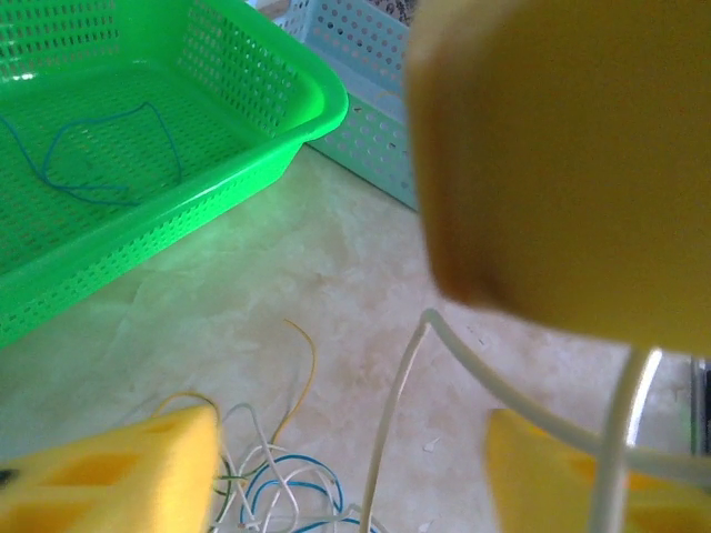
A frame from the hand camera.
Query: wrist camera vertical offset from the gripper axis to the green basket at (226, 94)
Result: Up by 0.039 m.
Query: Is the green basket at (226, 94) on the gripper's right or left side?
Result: Left.
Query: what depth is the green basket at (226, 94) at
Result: 0.427 m.
